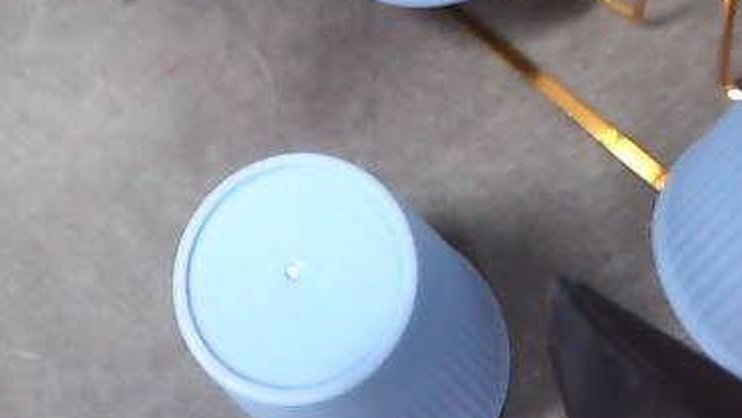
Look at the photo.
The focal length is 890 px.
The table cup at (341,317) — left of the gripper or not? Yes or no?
No
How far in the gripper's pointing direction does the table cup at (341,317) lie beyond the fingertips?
0.056 m
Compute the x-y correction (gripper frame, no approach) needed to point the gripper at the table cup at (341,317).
Right: 0.015 m / down: 0.041 m
